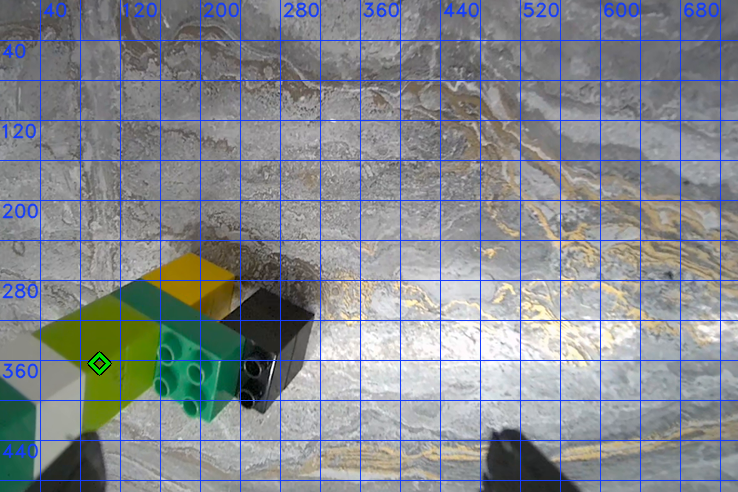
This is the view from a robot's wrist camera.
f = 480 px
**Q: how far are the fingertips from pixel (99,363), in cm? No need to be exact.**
12 centimeters

